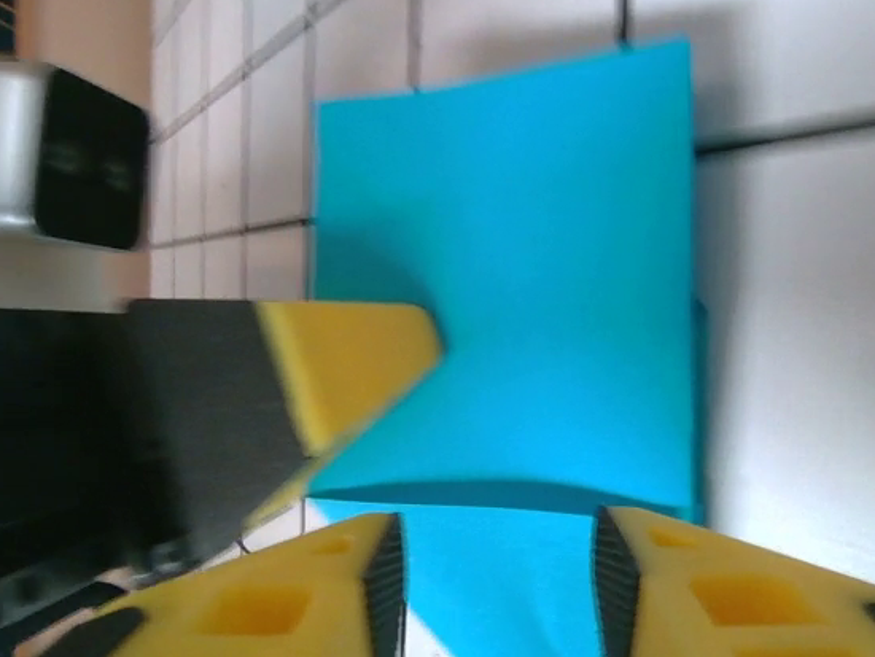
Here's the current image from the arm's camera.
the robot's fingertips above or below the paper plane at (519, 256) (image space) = below
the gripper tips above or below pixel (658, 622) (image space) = above
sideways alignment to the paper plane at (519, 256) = 0.2 inches right
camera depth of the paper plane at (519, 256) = 5.7 inches
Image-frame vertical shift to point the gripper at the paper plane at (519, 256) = up
